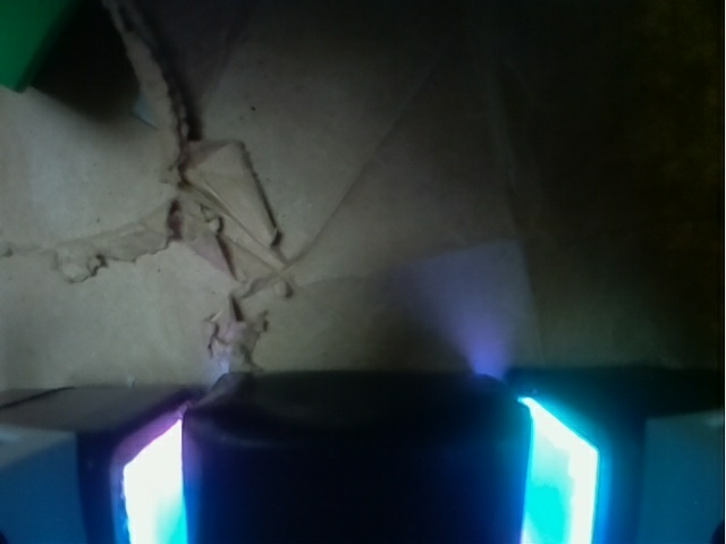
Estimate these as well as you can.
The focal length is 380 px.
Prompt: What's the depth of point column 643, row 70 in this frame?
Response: 0.069 meters

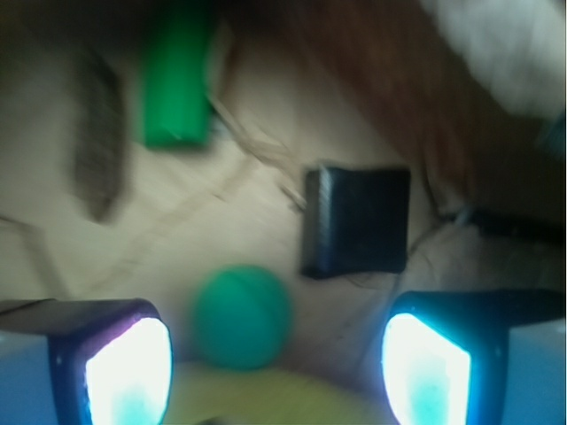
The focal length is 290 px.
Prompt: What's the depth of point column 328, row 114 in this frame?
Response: 0.166 meters

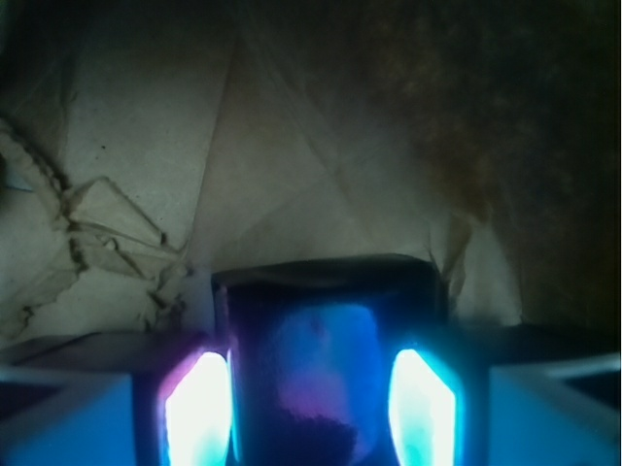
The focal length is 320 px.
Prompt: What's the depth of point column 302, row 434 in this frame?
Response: 0.073 meters

